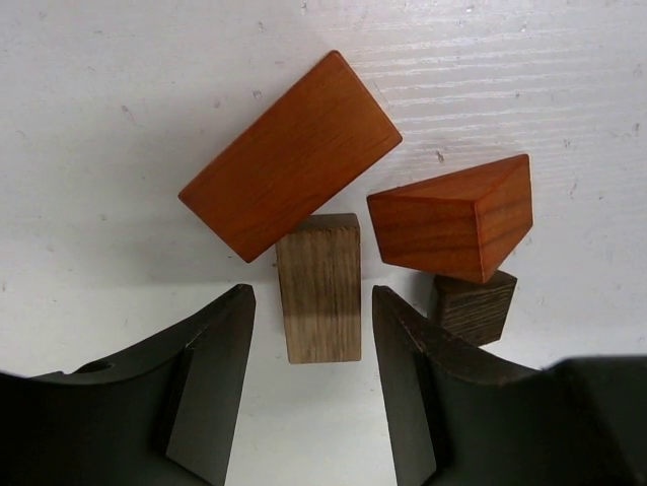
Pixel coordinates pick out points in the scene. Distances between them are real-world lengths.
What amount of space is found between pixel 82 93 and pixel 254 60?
0.057 meters

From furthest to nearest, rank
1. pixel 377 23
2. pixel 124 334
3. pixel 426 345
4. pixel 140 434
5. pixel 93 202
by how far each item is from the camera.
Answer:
pixel 124 334 > pixel 93 202 > pixel 377 23 > pixel 426 345 > pixel 140 434

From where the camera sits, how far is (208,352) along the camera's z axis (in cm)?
9.6

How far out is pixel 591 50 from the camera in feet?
0.409

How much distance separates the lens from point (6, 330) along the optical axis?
0.167 metres

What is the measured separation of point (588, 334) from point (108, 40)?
216mm

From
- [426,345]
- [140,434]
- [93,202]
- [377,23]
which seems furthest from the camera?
[93,202]

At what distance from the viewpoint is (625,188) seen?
5.67 inches

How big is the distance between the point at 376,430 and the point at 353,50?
0.171 metres

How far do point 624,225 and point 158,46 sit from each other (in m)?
0.178

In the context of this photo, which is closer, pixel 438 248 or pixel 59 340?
pixel 438 248

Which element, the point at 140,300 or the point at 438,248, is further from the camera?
the point at 140,300

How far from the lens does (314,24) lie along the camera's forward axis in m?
0.121

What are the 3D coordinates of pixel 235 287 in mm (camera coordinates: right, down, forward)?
(-31, 16, 141)

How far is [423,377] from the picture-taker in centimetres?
7.1

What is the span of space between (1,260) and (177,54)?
10.7 cm

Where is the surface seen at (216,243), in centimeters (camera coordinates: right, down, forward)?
(-4.1, 0.0, 15.1)

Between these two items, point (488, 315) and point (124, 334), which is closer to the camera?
point (488, 315)

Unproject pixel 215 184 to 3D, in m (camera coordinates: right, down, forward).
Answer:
(-0.030, -0.016, 0.112)

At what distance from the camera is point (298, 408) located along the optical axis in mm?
189

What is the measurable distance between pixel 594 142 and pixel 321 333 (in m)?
0.119

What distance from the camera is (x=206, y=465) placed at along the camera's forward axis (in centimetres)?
9.4

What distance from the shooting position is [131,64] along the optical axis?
0.409 feet
